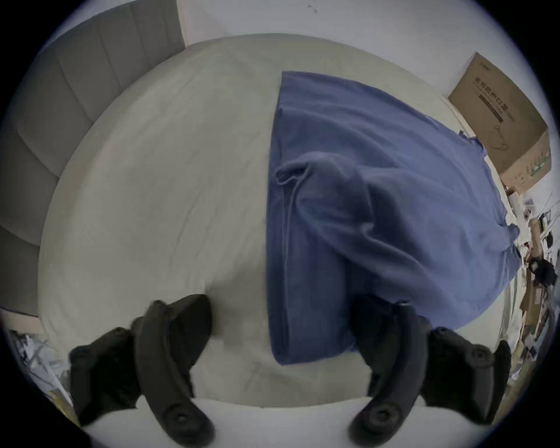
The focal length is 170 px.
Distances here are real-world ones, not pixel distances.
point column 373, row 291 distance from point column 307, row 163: 0.098 m
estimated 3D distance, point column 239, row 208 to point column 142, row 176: 0.102 m
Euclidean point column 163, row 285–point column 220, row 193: 0.073 m
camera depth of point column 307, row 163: 0.109 m
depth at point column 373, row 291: 0.093 m
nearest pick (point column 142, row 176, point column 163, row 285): point column 163, row 285
